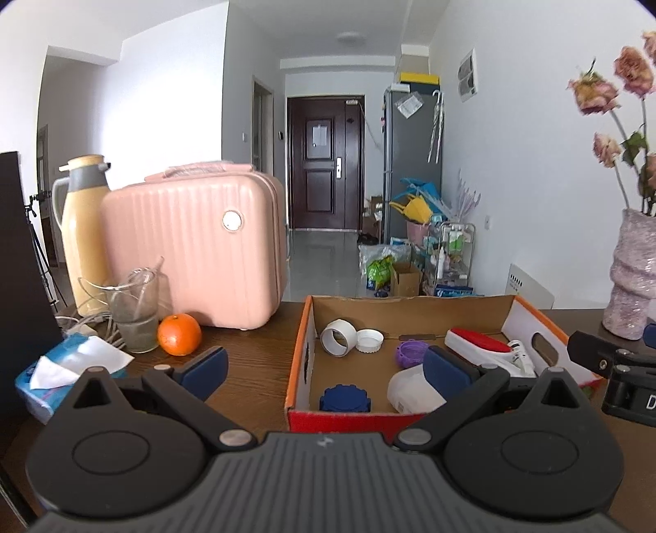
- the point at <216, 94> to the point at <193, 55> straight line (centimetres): 54.0
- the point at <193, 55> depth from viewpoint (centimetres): 210.2
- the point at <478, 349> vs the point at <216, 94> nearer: point at <478, 349>
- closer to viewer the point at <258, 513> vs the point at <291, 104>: point at <258, 513>
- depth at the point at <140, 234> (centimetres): 40.3
